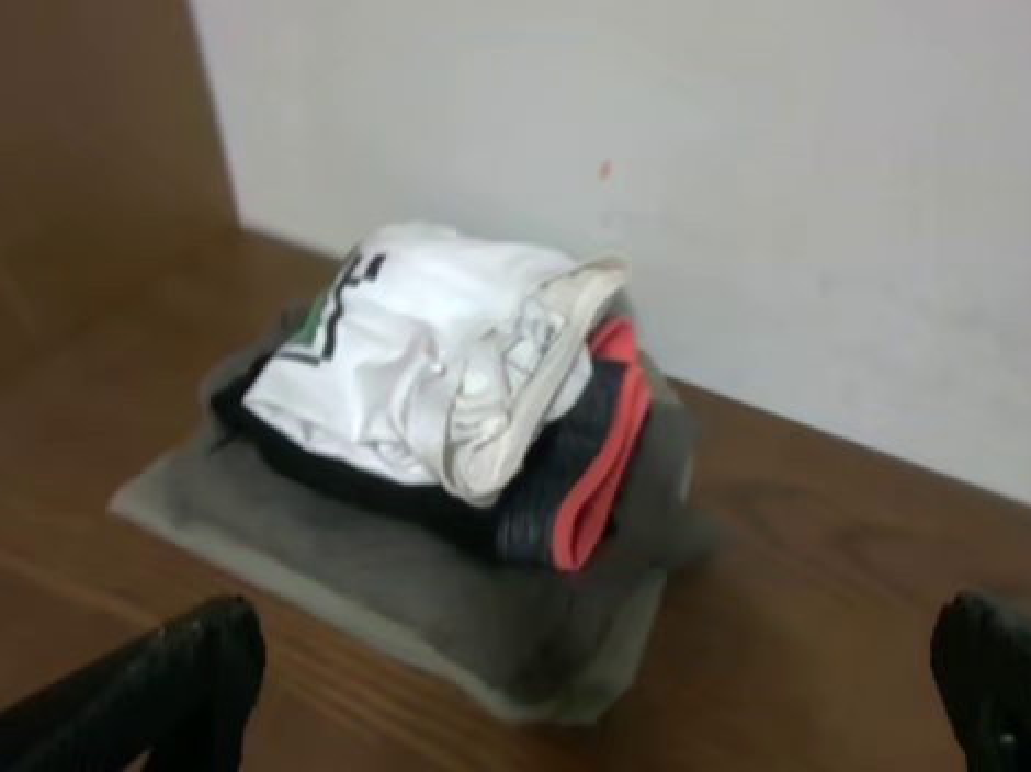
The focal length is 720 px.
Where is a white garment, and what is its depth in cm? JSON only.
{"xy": [424, 376], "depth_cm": 42.4}
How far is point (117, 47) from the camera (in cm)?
51.1
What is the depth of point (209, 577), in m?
0.433
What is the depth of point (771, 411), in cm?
61.0
